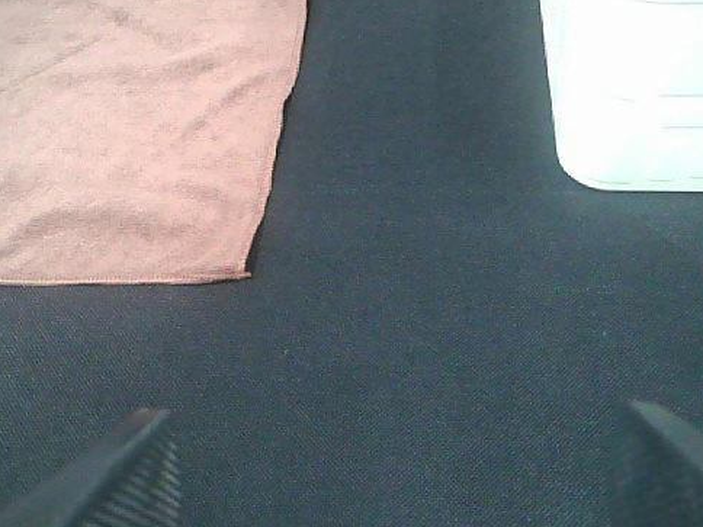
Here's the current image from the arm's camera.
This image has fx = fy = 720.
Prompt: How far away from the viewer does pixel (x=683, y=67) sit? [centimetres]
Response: 37.7

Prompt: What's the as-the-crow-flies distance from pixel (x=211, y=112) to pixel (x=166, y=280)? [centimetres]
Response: 15.0

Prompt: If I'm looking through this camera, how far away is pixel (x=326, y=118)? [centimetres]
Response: 52.4

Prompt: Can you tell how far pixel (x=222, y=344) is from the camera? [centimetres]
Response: 41.1

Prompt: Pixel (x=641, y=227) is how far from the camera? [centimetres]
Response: 44.1

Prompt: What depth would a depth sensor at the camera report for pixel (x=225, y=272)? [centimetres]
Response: 44.2

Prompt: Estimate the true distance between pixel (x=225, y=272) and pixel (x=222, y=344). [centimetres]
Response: 5.1

